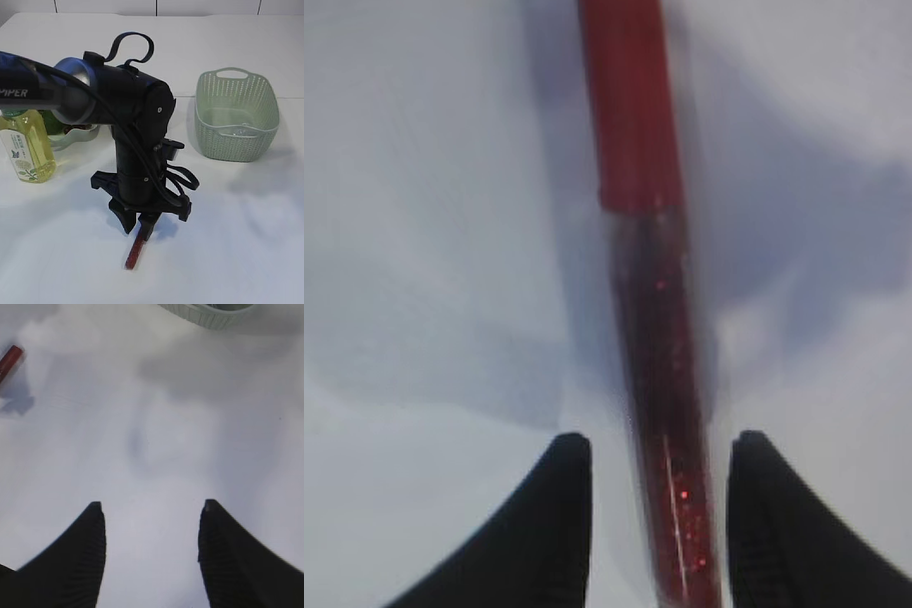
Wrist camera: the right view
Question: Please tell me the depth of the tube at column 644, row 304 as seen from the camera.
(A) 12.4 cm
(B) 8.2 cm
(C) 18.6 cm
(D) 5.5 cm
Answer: A

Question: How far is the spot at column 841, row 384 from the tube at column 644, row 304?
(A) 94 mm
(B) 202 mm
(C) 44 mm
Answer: C

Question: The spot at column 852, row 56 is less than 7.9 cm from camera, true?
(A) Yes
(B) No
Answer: B

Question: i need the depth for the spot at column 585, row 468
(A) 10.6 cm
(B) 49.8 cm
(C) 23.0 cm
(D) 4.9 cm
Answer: A

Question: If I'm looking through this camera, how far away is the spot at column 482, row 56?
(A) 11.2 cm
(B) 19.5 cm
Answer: A

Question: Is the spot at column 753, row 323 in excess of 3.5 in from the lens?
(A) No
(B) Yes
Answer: B

